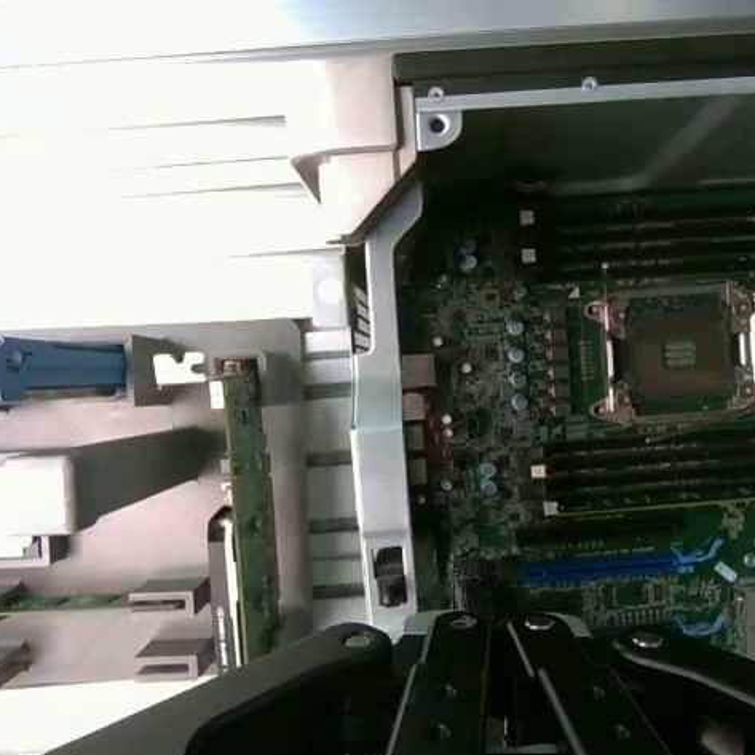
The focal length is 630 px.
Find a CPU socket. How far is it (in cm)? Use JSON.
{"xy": [679, 342], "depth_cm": 35.2}
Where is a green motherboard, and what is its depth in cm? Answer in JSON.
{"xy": [668, 431], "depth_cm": 35.2}
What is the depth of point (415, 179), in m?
0.215
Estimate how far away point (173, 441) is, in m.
0.334
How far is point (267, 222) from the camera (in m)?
0.366
